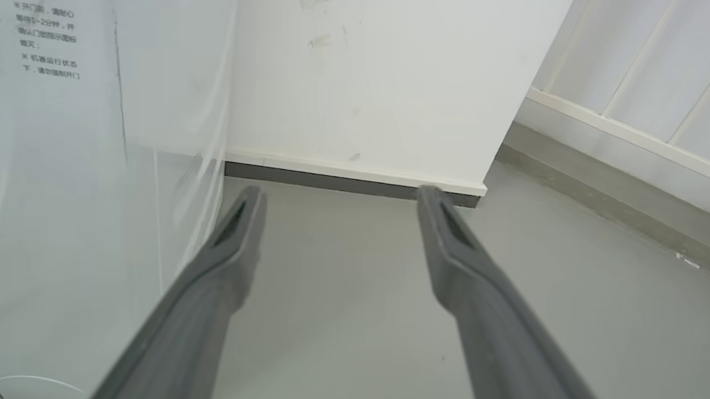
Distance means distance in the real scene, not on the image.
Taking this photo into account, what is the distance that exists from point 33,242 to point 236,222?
269 mm

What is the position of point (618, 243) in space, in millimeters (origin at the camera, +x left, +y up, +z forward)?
(-756, -125, 1126)

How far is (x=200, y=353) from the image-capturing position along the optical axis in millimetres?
70

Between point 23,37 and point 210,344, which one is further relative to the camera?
point 23,37

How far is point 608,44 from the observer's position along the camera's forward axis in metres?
1.308

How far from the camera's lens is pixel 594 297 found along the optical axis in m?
0.910

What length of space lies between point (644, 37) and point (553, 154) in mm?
470

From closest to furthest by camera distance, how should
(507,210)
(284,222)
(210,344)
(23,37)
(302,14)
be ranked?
(210,344), (23,37), (302,14), (284,222), (507,210)

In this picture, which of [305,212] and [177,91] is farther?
[305,212]

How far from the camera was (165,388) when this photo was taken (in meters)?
0.062

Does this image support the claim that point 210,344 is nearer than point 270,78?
Yes

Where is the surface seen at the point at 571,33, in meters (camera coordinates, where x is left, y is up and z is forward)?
(-0.775, 0.596, 1.349)

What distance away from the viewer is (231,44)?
0.661m

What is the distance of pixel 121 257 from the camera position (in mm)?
284

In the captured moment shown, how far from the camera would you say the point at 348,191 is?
3.318 ft

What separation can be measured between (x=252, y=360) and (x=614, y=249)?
1020 millimetres

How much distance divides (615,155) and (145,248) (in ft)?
5.268

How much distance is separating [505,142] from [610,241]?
18.71 inches

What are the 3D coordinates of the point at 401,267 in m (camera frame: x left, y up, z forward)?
(-0.099, -0.145, 0.839)

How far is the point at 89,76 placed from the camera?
200 mm

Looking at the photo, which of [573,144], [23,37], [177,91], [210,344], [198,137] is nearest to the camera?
[210,344]

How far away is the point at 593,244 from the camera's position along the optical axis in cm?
109.5

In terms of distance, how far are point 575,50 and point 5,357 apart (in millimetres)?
1684
